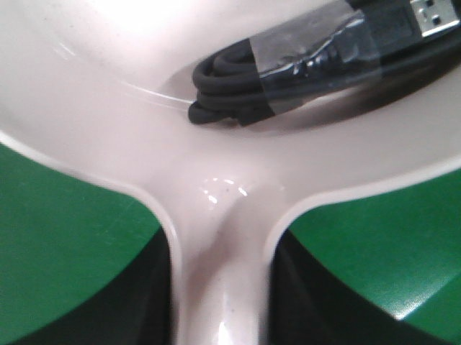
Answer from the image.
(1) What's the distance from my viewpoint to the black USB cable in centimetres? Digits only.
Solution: 10.8
